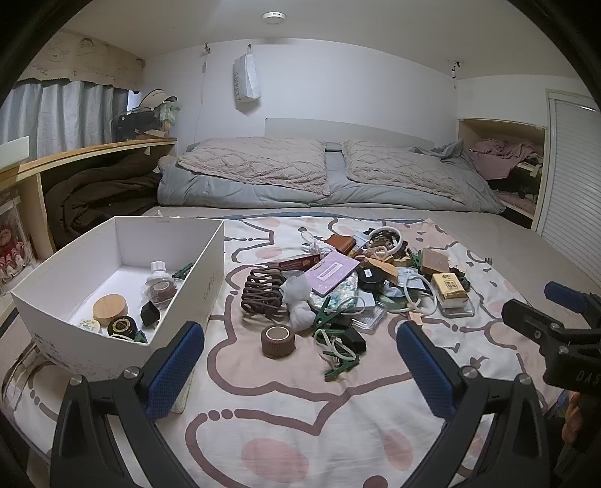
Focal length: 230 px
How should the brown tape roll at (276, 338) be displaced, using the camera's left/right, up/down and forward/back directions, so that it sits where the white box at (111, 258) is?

36.6cm to the left, 9.8cm up and 9.6cm forward.

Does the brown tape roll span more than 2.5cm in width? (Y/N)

Y.

